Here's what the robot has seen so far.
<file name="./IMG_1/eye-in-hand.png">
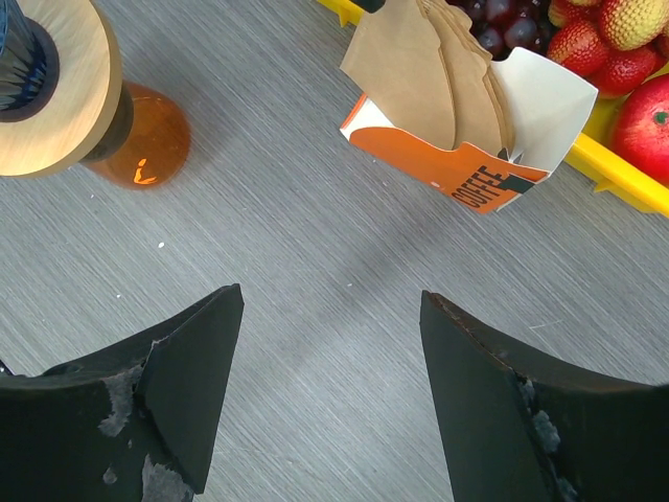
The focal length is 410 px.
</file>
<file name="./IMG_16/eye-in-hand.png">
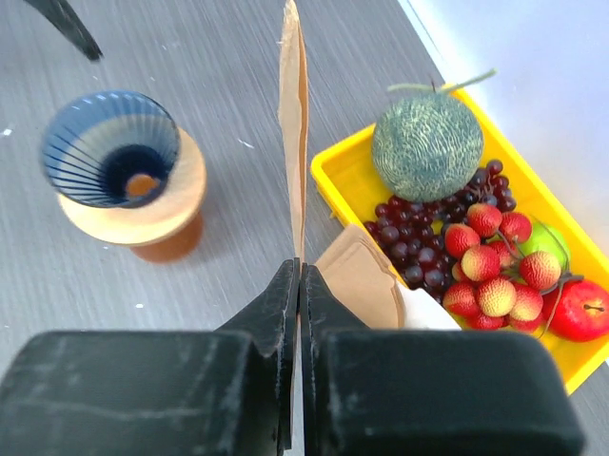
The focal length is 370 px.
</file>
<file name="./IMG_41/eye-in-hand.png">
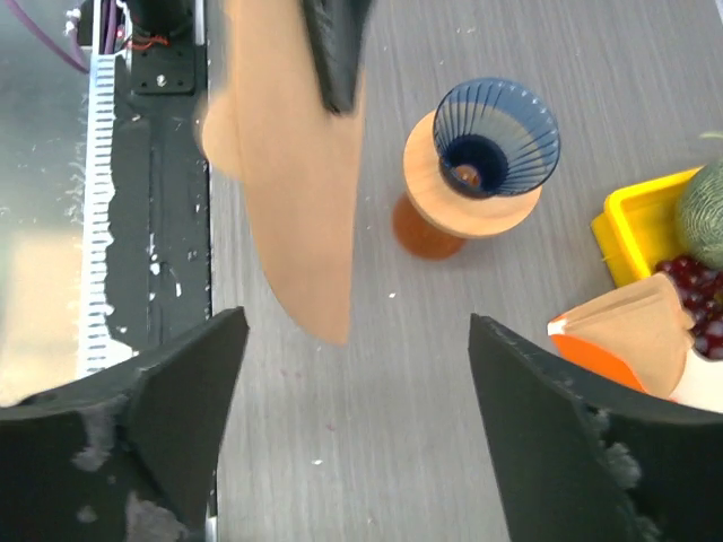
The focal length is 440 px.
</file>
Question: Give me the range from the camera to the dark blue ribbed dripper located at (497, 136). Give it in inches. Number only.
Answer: 14.5

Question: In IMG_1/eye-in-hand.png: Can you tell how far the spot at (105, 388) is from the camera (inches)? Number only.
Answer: 2.5

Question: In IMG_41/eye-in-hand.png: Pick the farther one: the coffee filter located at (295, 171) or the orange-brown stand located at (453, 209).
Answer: orange-brown stand

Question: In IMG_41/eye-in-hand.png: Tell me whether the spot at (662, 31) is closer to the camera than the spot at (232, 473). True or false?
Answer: False

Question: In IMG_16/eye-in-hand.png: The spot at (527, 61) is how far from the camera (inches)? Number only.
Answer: 18.6

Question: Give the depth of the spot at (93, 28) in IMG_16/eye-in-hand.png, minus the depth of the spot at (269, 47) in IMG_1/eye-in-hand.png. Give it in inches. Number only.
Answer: 6.2

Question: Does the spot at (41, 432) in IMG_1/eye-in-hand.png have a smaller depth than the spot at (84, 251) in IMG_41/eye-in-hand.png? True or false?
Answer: True

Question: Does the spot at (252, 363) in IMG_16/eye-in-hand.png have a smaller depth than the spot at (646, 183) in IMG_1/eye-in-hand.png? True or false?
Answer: True

